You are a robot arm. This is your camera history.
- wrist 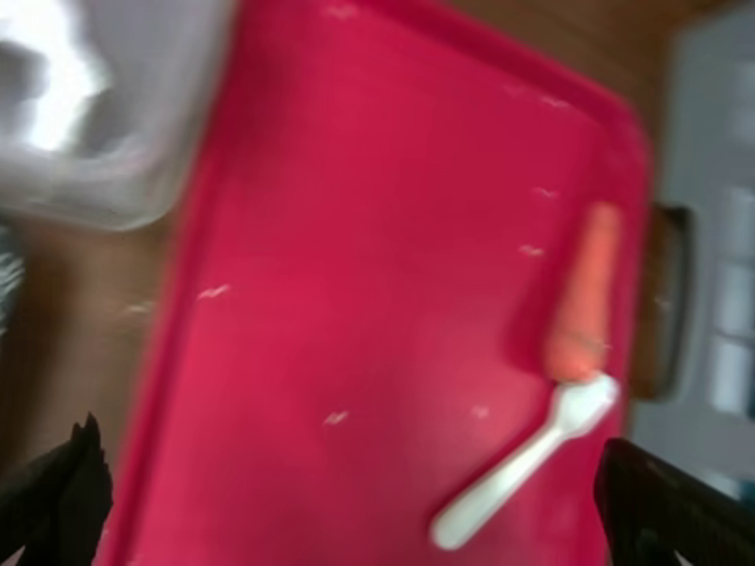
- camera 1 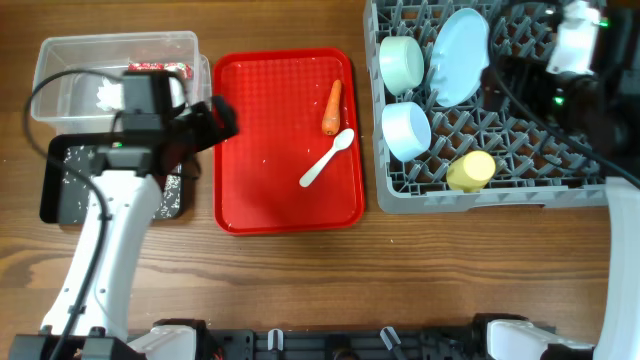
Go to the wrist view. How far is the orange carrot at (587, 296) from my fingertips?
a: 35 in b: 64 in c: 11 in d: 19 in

c

